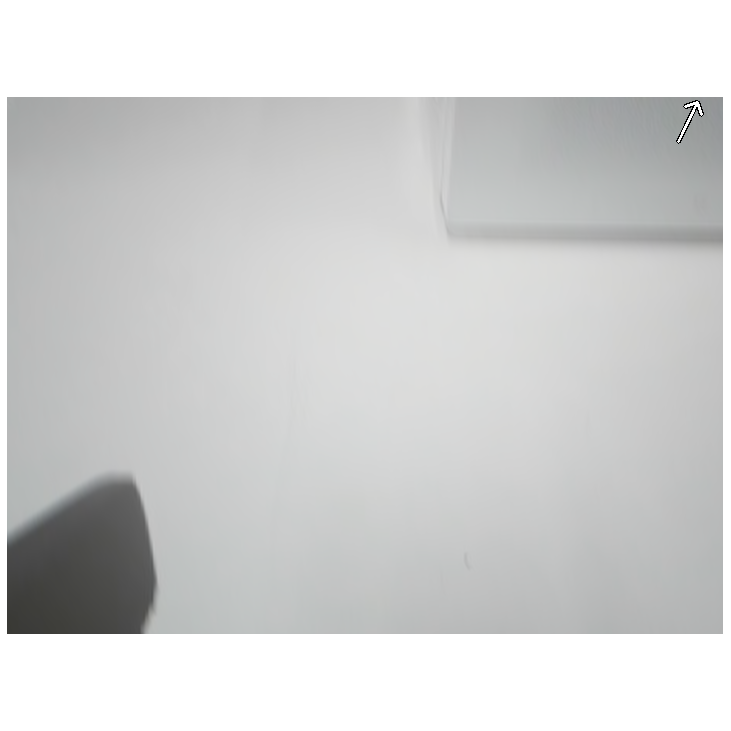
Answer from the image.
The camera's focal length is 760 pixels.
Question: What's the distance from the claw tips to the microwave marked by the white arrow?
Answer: Approximately 0.380 meters

